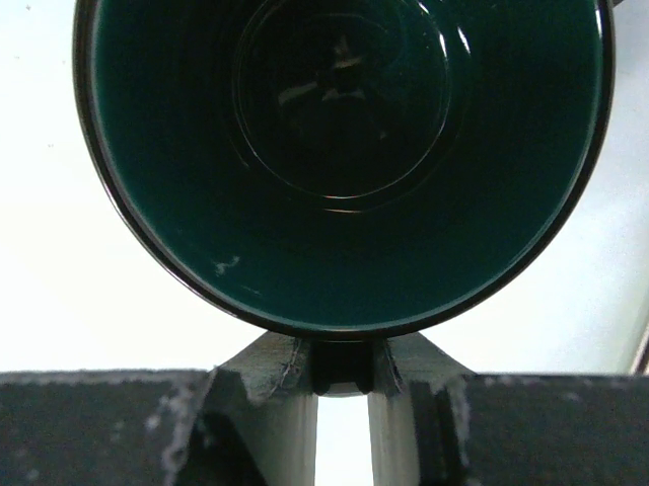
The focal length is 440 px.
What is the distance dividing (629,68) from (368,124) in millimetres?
158

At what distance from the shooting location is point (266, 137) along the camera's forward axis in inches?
5.82

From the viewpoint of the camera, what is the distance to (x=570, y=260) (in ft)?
0.757

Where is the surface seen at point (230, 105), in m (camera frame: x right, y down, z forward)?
(-0.029, -0.043, 0.139)

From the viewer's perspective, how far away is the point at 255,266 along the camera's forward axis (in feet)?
0.357

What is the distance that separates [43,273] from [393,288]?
0.566 feet

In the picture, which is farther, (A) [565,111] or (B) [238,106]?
(B) [238,106]

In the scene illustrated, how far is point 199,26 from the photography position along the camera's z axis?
0.120 meters

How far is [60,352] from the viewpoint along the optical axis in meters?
0.210

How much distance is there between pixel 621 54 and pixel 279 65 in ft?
0.583

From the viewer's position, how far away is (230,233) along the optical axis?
113 mm

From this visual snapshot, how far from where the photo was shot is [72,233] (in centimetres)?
19.8

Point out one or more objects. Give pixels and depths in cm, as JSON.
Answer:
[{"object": "dark green cup", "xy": [342, 152], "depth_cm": 15.1}]

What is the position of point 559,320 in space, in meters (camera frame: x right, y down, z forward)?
(0.132, 0.044, 0.238)

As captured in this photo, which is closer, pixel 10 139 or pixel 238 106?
pixel 238 106

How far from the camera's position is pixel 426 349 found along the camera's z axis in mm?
88

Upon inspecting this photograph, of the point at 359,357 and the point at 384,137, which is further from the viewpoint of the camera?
the point at 384,137

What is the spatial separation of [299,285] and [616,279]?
214mm
